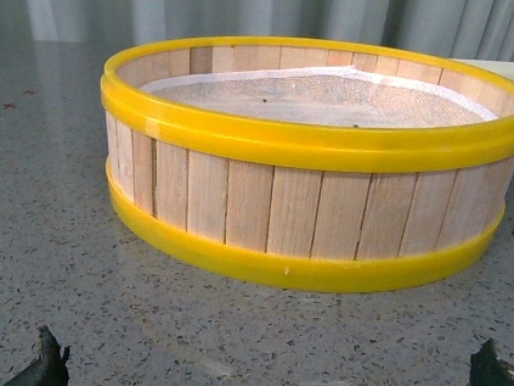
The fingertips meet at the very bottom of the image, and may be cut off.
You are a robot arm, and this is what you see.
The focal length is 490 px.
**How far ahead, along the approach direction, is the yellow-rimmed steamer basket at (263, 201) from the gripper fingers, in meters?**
0.093

